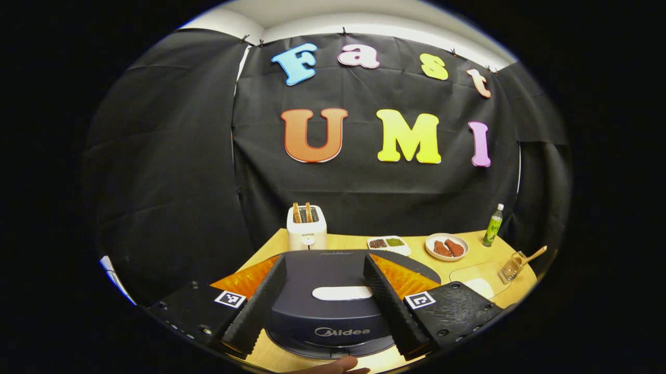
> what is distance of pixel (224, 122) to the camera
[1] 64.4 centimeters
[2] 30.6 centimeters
1
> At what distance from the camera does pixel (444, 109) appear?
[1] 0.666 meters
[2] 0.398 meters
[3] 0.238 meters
1
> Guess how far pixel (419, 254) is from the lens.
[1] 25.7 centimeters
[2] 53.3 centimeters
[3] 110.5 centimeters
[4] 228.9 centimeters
2
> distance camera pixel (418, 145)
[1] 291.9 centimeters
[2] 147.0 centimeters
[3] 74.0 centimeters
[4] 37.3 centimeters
3
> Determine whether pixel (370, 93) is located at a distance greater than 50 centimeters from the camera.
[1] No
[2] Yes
2
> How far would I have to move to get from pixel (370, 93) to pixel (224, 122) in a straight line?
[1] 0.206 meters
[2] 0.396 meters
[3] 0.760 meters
3
